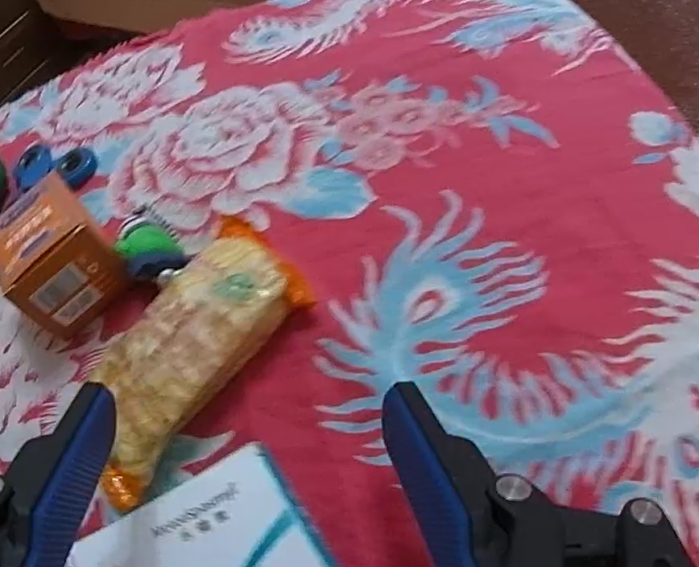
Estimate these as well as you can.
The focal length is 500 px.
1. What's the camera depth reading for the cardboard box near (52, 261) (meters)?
about 0.158 metres
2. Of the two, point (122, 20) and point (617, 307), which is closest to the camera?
point (617, 307)
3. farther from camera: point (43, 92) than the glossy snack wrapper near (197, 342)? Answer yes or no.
yes
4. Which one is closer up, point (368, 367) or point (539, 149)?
point (368, 367)
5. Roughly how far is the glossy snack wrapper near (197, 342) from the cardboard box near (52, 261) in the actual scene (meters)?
about 0.065 metres
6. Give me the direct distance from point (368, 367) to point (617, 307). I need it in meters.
about 0.091 metres
